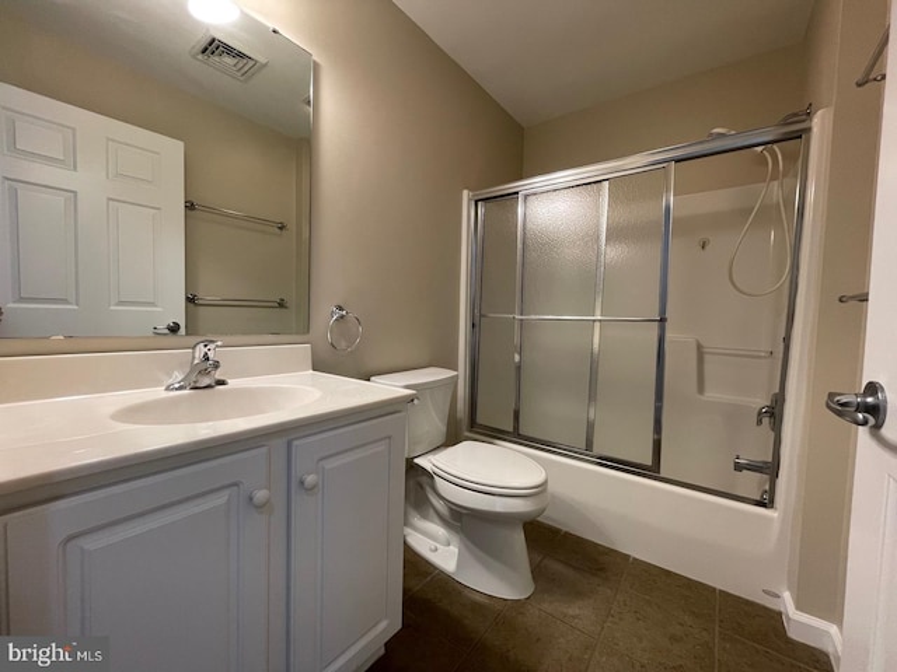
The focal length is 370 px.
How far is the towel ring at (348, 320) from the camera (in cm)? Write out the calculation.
Edges: (341, 305), (341, 352)
True size ≈ 19.1 cm
Size in pixels = 352 - 305 = 47 px
Distance from the camera = focal length * true size / size in pixels = 370 * 19.1 / 47 = 150.4 cm
